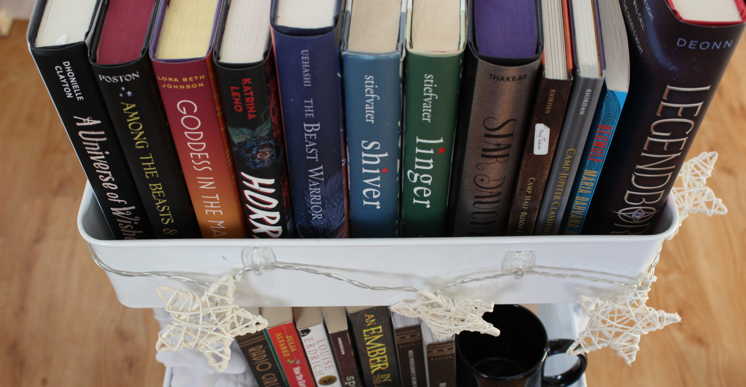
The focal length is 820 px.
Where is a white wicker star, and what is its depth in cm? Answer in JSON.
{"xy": [620, 321], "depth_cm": 54.1}
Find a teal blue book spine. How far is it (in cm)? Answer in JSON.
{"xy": [373, 141], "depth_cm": 49.5}
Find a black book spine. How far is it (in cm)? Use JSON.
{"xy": [258, 145], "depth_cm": 48.7}
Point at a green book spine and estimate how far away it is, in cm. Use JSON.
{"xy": [428, 141], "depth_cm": 49.8}
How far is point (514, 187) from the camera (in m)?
0.523
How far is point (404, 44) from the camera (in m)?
0.463
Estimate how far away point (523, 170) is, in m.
0.507
